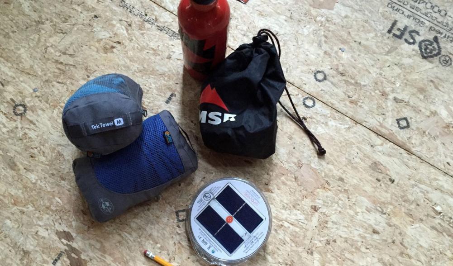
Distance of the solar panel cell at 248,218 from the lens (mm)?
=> 729 mm
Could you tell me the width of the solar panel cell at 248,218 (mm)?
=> 36 mm
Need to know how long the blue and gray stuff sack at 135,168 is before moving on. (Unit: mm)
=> 167 mm
